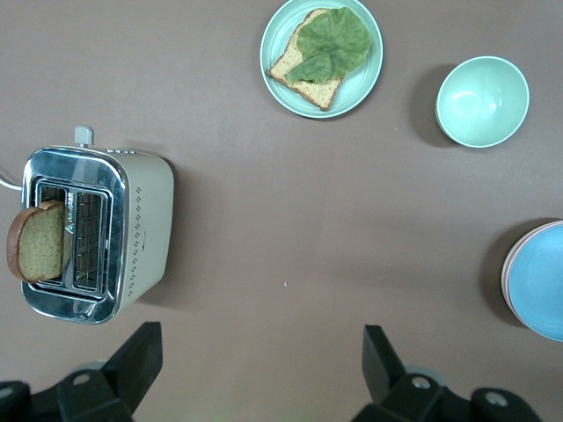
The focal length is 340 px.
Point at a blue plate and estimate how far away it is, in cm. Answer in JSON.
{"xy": [356, 85], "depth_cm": 56.9}
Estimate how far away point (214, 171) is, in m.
0.619
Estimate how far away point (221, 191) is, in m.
0.623
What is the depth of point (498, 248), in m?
0.596
